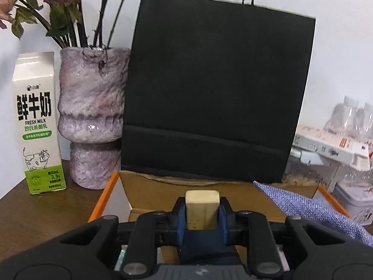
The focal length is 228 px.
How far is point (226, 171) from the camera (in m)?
0.34
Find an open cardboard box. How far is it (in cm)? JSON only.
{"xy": [155, 187], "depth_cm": 31.9}
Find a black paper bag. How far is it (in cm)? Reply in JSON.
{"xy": [219, 90], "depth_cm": 30.4}
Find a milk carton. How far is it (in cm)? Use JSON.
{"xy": [39, 123], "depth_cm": 28.5}
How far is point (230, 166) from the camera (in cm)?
33.9
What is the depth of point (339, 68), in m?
0.39
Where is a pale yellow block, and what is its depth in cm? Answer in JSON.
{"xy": [202, 209], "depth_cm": 13.5}
